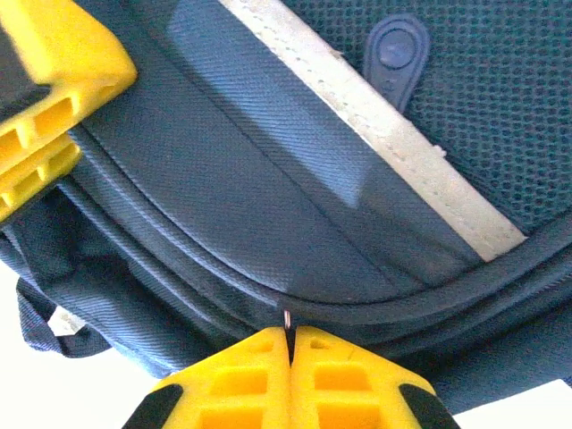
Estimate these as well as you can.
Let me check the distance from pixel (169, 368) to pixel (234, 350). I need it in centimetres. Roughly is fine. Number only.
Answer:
5
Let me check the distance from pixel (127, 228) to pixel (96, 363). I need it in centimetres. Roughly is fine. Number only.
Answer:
15
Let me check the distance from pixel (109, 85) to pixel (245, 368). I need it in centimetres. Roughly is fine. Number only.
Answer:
7
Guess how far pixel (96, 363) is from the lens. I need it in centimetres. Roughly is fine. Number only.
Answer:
21
